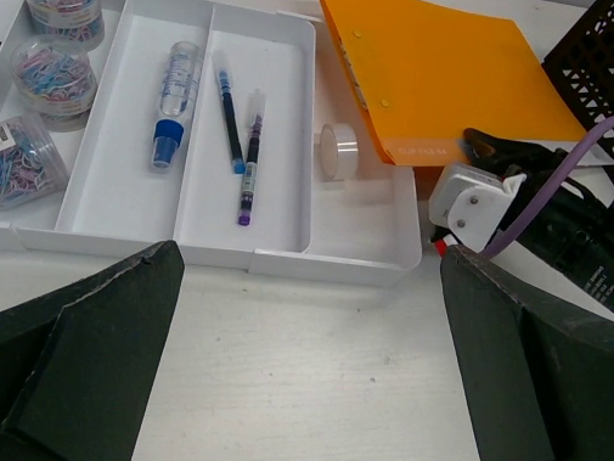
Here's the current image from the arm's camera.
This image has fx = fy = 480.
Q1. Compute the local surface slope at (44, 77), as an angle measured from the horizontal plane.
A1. Around 9°.

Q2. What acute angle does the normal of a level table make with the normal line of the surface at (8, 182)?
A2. Around 48°.

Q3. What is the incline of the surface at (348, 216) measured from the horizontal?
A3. Around 1°.

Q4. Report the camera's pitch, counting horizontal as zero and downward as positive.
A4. Around 62°.

